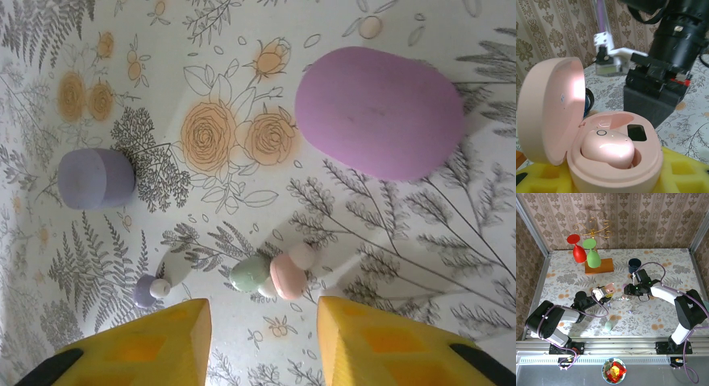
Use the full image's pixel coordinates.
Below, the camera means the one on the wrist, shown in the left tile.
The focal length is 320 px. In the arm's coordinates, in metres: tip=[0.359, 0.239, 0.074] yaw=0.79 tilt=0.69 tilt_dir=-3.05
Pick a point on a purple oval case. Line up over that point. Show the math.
Purple oval case: at (379, 113)
Going straight down, the gripper lands at: (333, 267)
Offset right in the image: about 0.027 m
Offset up in the image: about 0.062 m
Image right, in the arm's axes = (cos(yaw), sin(yaw)) = (cos(0.79), sin(0.79)) = (0.704, 0.710)
Image up, in the arm's axes = (-sin(yaw), cos(yaw)) = (-0.710, 0.704)
Move = offset right * image right + offset up * image up = 0.027 * (0.704, 0.710) + 0.062 * (-0.710, 0.704) = (-0.025, 0.063) m
New position = tip + move = (0.359, 0.239) + (-0.025, 0.063) = (0.334, 0.302) m
Distance to move = sqrt((-0.025)^2 + 0.063^2) = 0.068 m
Lined up to begin with (within 0.02 m)? 0.068 >= 0.02, so no
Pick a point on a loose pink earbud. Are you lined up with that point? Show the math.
Loose pink earbud: at (288, 276)
Going straight down, the gripper lands at: (333, 267)
Offset right in the image: about -0.017 m
Offset up in the image: about -0.003 m
Image right, in the arm's axes = (cos(yaw), sin(yaw)) = (cos(0.79), sin(0.79)) = (0.704, 0.710)
Image up, in the arm's axes = (-sin(yaw), cos(yaw)) = (-0.710, 0.704)
Move = offset right * image right + offset up * image up = -0.017 * (0.704, 0.710) + (-0.003) * (-0.710, 0.704) = (-0.010, -0.014) m
New position = tip + move = (0.359, 0.239) + (-0.010, -0.014) = (0.349, 0.225) m
Distance to move = sqrt((-0.010)^2 + (-0.014)^2) = 0.017 m
Lined up (within 0.02 m)? 0.017 < 0.02, so yes
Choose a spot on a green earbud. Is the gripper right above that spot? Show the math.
Green earbud: at (247, 274)
Going straight down, the gripper lands at: (333, 267)
Offset right in the image: about -0.040 m
Offset up in the image: about -0.005 m
Image right, in the arm's axes = (cos(yaw), sin(yaw)) = (cos(0.79), sin(0.79)) = (0.704, 0.710)
Image up, in the arm's axes = (-sin(yaw), cos(yaw)) = (-0.710, 0.704)
Move = offset right * image right + offset up * image up = -0.040 * (0.704, 0.710) + (-0.005) * (-0.710, 0.704) = (-0.025, -0.032) m
New position = tip + move = (0.359, 0.239) + (-0.025, -0.032) = (0.334, 0.207) m
Distance to move = sqrt((-0.025)^2 + (-0.032)^2) = 0.041 m
Lined up (within 0.02 m)? 0.041 >= 0.02, so no
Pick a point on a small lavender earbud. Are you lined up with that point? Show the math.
Small lavender earbud: at (147, 291)
Going straight down, the gripper lands at: (333, 267)
Offset right in the image: about -0.116 m
Offset up in the image: about -0.026 m
Image right, in the arm's axes = (cos(yaw), sin(yaw)) = (cos(0.79), sin(0.79)) = (0.704, 0.710)
Image up, in the arm's axes = (-sin(yaw), cos(yaw)) = (-0.710, 0.704)
Move = offset right * image right + offset up * image up = -0.116 * (0.704, 0.710) + (-0.026) * (-0.710, 0.704) = (-0.063, -0.101) m
New position = tip + move = (0.359, 0.239) + (-0.063, -0.101) = (0.296, 0.138) m
Distance to move = sqrt((-0.063)^2 + (-0.101)^2) = 0.119 m
Lined up (within 0.02 m)? 0.119 >= 0.02, so no
